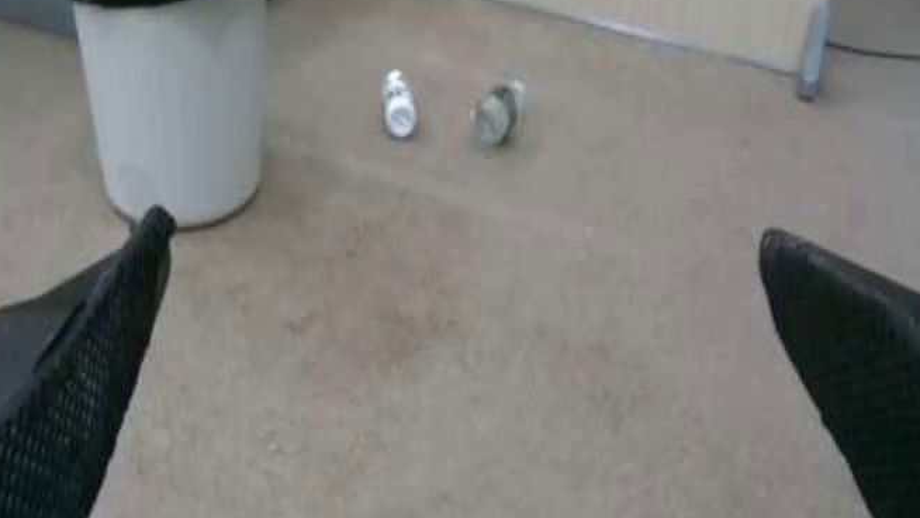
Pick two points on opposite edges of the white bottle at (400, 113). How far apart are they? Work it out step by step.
True size ~ 10.8 cm
Opposite edges: (398, 70), (402, 139)
Size in pixels = sqrt((402 - 398)**2 + (139 - 70)**2) = 69 px
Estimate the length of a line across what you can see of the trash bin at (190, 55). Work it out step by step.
True size ~ 21.1 cm
Opposite edges: (85, 78), (265, 40)
Size in pixels = sqrt((265 - 85)**2 + (78 - 40)**2) = 184 px
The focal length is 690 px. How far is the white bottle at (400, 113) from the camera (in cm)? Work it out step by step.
Depth = focal length * true size / size in pixels = 690 * 10.8 / 69 = 108.0 cm
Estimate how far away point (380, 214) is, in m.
0.912
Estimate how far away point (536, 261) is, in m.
0.859
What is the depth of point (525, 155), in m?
1.081
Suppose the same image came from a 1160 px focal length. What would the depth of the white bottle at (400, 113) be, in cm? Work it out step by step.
Depth = focal length * true size / size in pixels = 1160 * 10.8 / 69 = 181.6 cm
